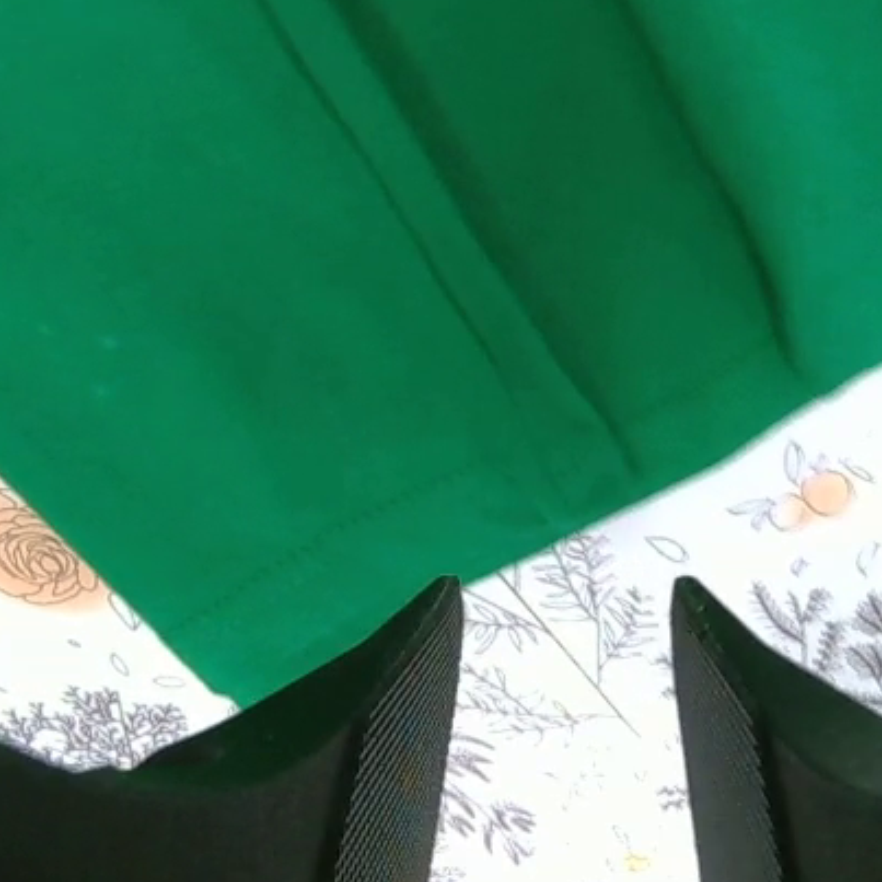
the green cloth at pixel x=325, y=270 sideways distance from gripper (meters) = left by 0.044
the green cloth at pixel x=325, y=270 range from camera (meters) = 0.158
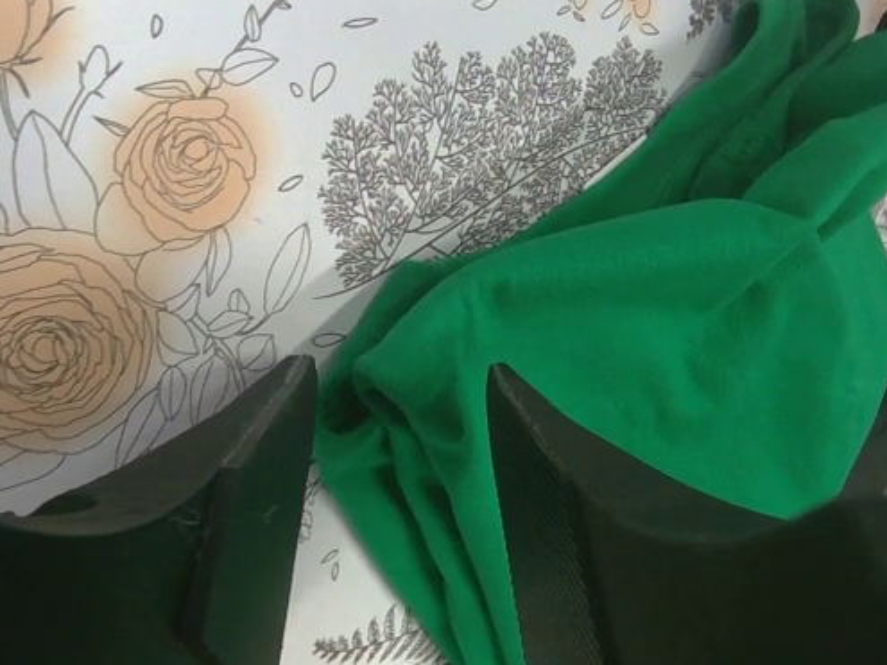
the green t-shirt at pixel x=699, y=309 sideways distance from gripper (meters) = right by 0.081
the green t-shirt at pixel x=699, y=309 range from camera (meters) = 0.187
